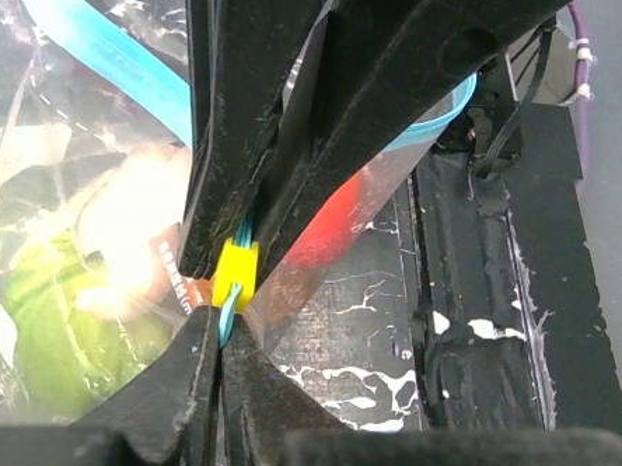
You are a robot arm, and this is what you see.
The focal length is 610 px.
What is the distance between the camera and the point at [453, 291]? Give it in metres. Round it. 0.41 m
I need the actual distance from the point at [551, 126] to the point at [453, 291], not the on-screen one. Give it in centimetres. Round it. 16 cm
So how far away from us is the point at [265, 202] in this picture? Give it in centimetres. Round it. 13 cm
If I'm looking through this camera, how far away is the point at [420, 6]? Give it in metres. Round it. 0.09 m
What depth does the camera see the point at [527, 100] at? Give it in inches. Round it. 17 in
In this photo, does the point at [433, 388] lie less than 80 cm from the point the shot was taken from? yes
